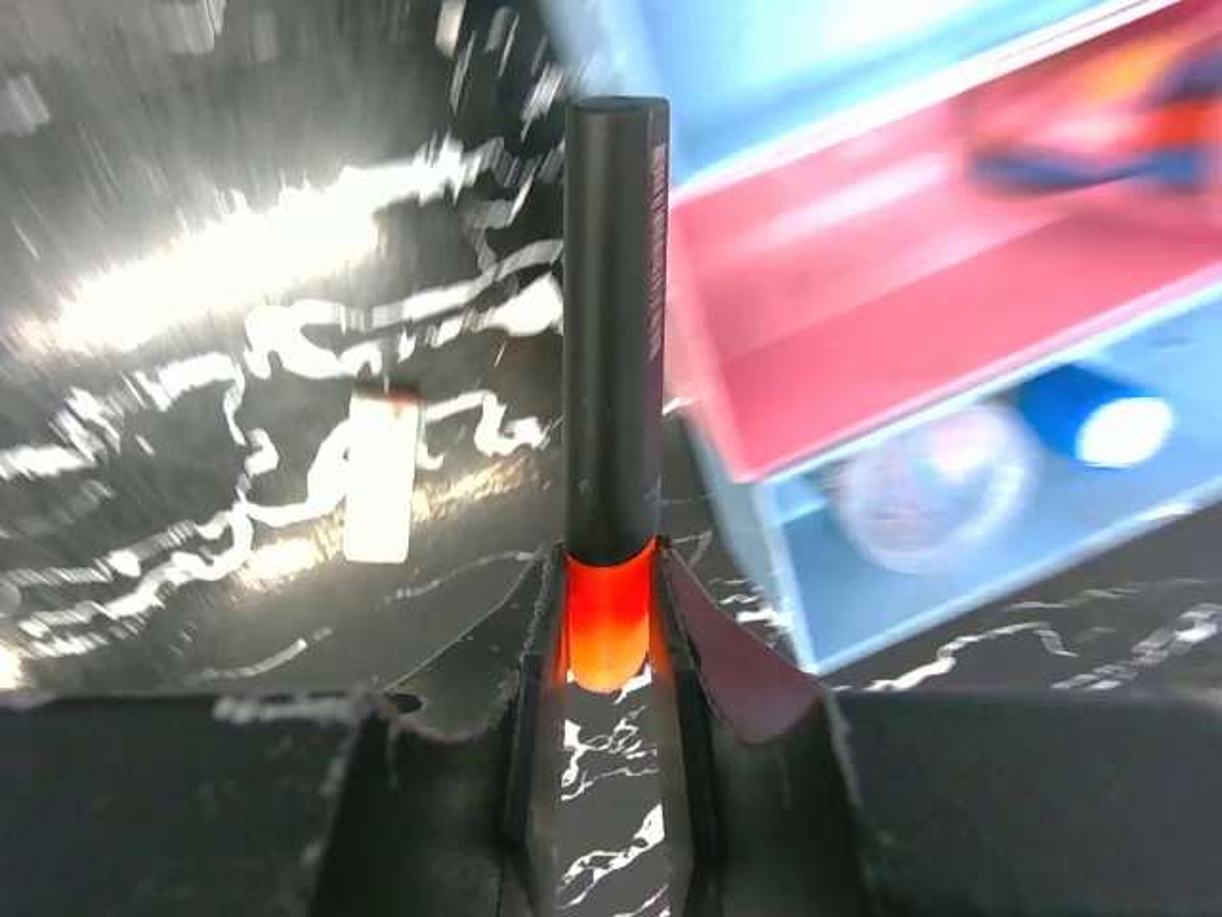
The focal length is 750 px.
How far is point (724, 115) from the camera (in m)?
0.220
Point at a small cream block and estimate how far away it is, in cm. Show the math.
Pixel: (384, 421)
Edge pixels: (348, 476), (413, 479)
Apparent size = √((413 − 348)² + (479 − 476)²) = 65 px
True size ≈ 2.0 cm
Distance = focal length × true size ÷ apparent size = 750 × 2.0 ÷ 65 = 23.1 cm
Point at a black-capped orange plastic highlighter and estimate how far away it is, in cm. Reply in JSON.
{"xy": [617, 138], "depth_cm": 10.0}
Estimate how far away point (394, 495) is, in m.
0.240
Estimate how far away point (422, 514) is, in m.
0.257
